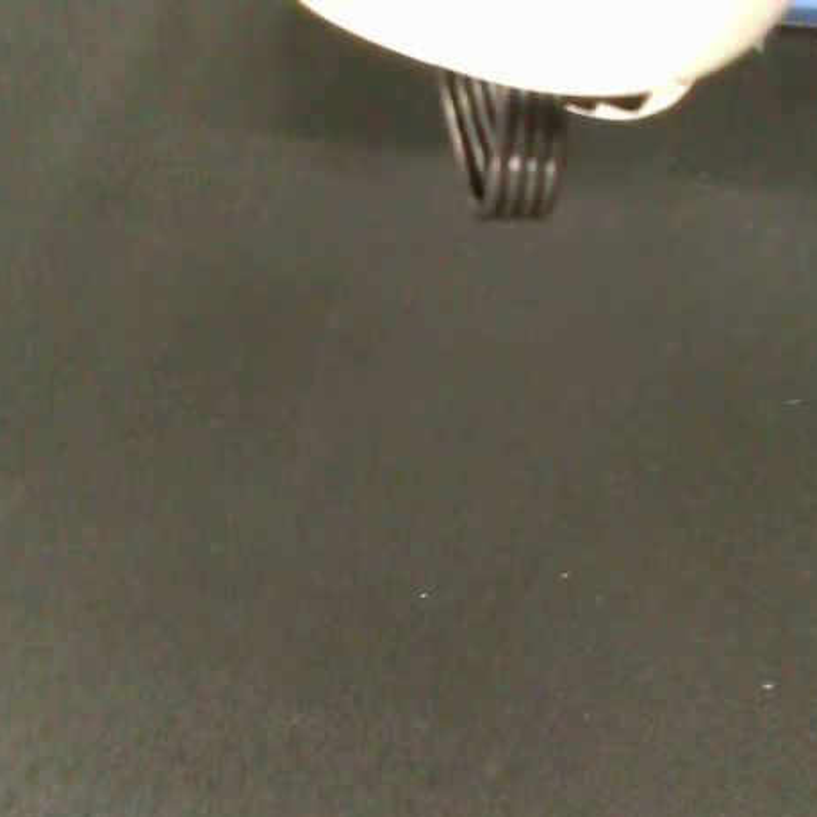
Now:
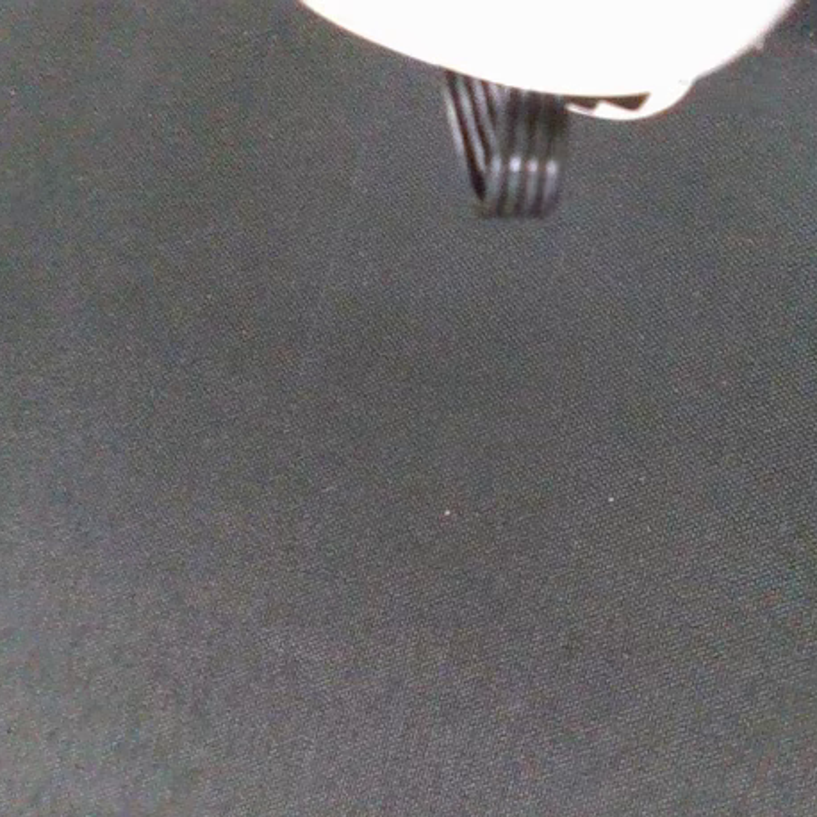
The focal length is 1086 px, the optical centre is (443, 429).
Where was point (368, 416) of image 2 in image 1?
[352, 516]
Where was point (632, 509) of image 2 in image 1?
[583, 583]
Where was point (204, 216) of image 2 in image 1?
[208, 355]
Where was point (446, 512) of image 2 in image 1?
[423, 595]
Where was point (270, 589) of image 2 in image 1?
[272, 674]
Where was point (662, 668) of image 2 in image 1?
[619, 724]
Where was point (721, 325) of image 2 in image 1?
[649, 419]
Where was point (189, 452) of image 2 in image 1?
[200, 557]
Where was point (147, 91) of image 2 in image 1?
[159, 256]
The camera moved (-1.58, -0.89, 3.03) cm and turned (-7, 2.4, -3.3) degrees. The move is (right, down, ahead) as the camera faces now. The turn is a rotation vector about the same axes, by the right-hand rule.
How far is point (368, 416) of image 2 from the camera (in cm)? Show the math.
In image 1: (352, 516)
Lens distortion: small
With the camera's turn undone = (352, 516) rotated by (7, -2.4, 3.3) degrees = (305, 377)
Shift in x = 305 − 368 = -63 px
Pixels from centre = 305 − 443 = -138 px
Depth = (focal length × move right − pixels from centre × move ahead) / shift = (1086 × (-1.58) − (-138) × 3.03) / (-63) = (-1715.88 − (-418.14)) / (-63) = -1297.74 / (-63) = 20.6 cm
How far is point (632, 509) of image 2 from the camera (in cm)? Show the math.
In image 1: (583, 583)
Lens distortion: small
With the camera's turn undone = (583, 583) rotated by (7, -2.4, 3.3) degrees = (531, 455)
Shift in x = 531 − 632 = -101 px
Pixels from centre = 531 − 443 = 88 px
Depth = (focal length × move right − pixels from centre × move ahead) / shift = (1086 × (-1.58) − 88 × 3.03) / (-101) = (-1715.88 − 266.64) / (-101) = -1982.52 / (-101) = 19.6 cm
